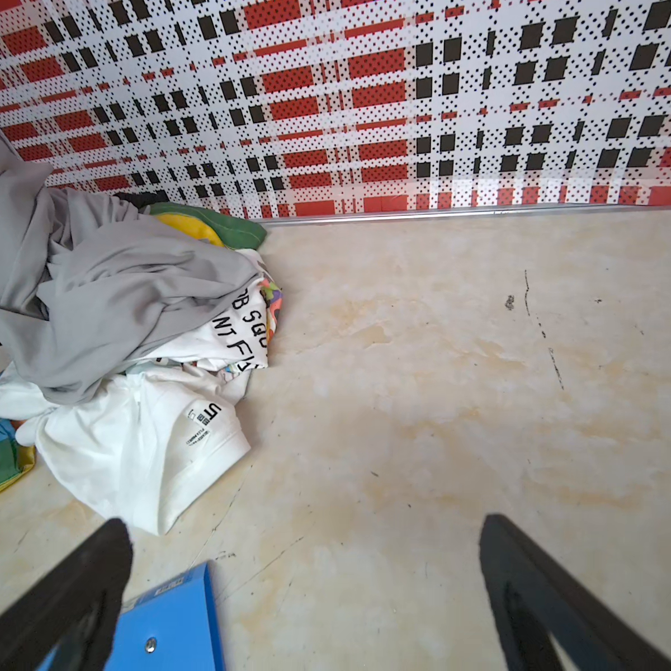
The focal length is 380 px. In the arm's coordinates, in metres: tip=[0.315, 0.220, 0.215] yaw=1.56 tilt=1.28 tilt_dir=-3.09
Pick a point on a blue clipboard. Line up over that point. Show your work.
Blue clipboard: at (167, 616)
Spot straight below the gripper: (375, 660)
Error right in the image ~ -0.138 m
Error up in the image ~ 0.026 m
Image right, in the arm's axes = (cos(yaw), sin(yaw)) = (cos(1.56), sin(1.56)) = (0.011, 1.000)
Image up, in the arm's axes = (-sin(yaw), cos(yaw)) = (-1.000, 0.011)
Move = error right * image right + error up * image up = -0.138 * (0.011, 1.000) + 0.026 * (-1.000, 0.011) = (-0.028, -0.138) m
New position = tip + move = (0.315, 0.220) + (-0.028, -0.138) = (0.287, 0.082) m
Distance to move = sqrt((-0.028)**2 + (-0.138)**2) = 0.141 m
Lined up before the move (within 0.02 m)? 0.141 >= 0.02, so no
